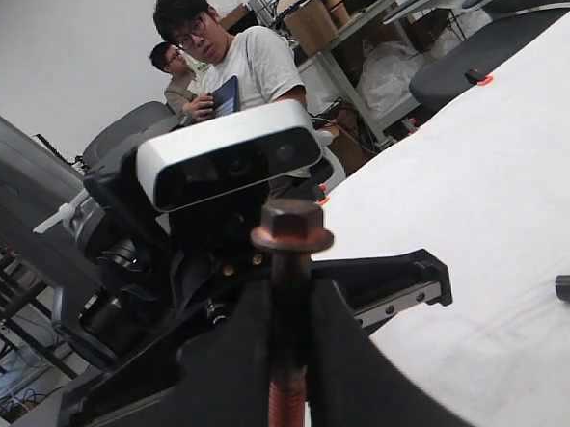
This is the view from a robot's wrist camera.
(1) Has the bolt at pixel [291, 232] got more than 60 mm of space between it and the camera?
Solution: Yep
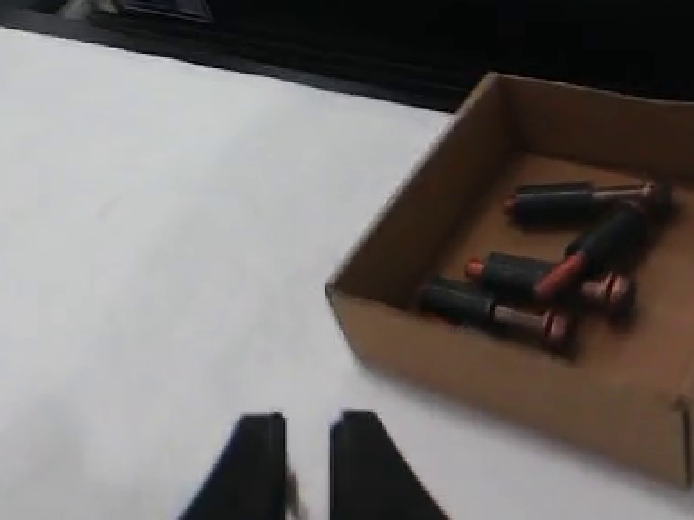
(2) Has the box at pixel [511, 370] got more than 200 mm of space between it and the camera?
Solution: Yep
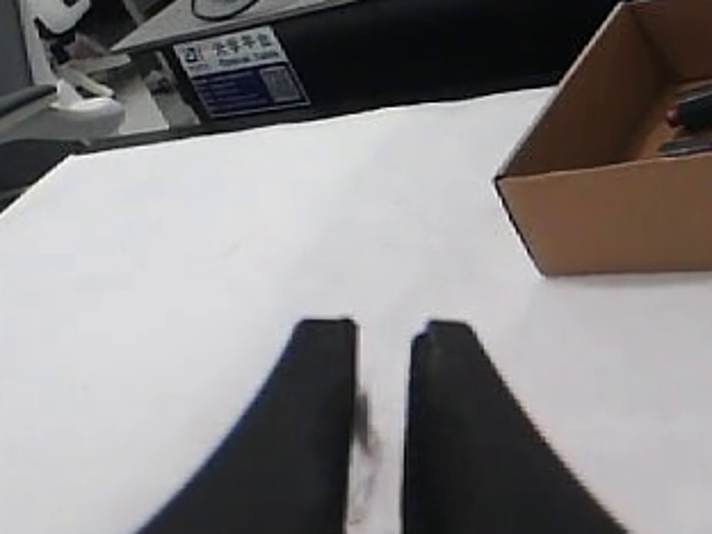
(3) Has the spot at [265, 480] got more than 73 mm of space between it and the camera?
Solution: Yep
